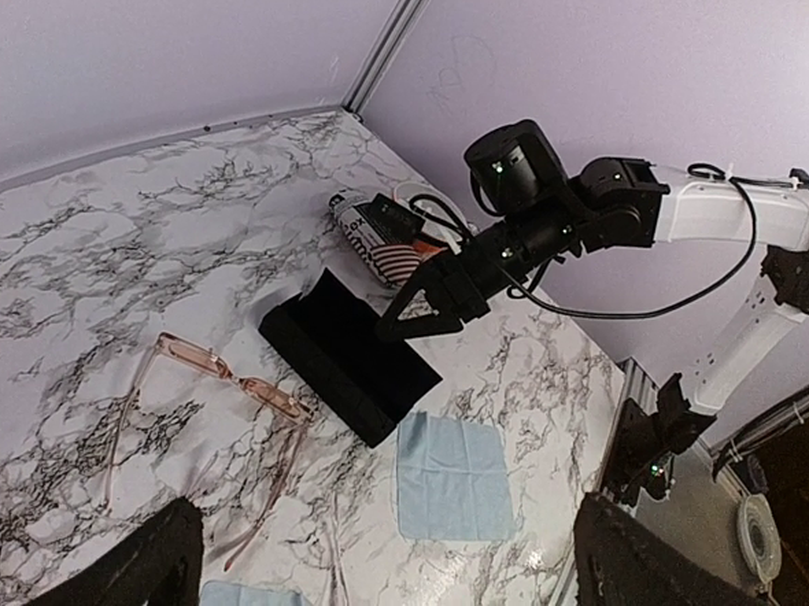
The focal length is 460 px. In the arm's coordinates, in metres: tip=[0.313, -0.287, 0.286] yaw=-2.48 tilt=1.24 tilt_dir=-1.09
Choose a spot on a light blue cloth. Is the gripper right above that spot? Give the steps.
Light blue cloth: at (454, 497)
Spot straight below the gripper: (211, 594)
Error right in the picture ≈ 0.220 m
Error up in the picture ≈ 0.116 m
Picture right, in the arm's axes = (cos(yaw), sin(yaw)) = (cos(-2.48), sin(-2.48)) = (-0.789, -0.614)
Picture up, in the arm's axes = (-sin(yaw), cos(yaw)) = (0.614, -0.789)
Move = error right × picture right + error up × picture up = 0.220 × (-0.789, -0.614) + 0.116 × (0.614, -0.789) = (-0.102, -0.227) m
Goal = tip + move = (0.313, -0.287) + (-0.102, -0.227) = (0.211, -0.514) m
Distance to move = √((-0.102)² + (-0.227)²) = 0.249 m
Lined up (within 0.02 m)? 0.249 ≥ 0.02, so no
